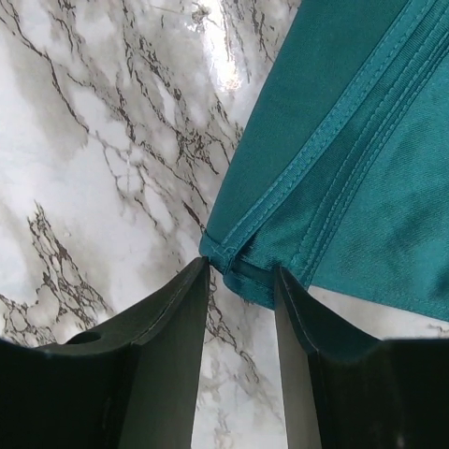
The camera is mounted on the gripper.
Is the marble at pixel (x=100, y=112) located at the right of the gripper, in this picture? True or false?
False.

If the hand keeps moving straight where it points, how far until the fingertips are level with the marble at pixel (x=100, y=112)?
67 millimeters ahead.

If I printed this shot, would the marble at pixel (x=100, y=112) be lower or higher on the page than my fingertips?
In the shot, the marble at pixel (x=100, y=112) appears higher than the fingertips.

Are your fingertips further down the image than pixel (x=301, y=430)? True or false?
False.

